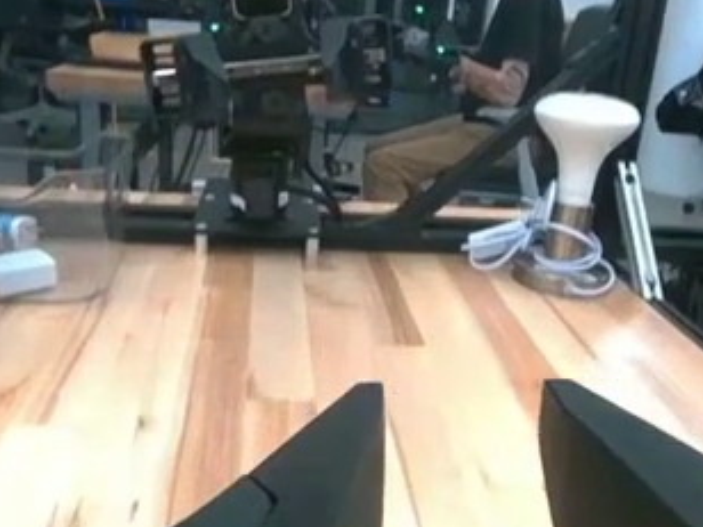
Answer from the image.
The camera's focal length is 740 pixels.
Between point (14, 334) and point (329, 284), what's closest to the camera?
Point (14, 334).
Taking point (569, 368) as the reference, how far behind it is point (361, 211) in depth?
Roughly 0.32 metres.
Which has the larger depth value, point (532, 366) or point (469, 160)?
Point (469, 160).
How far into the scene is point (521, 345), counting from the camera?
Roughly 0.57 metres.
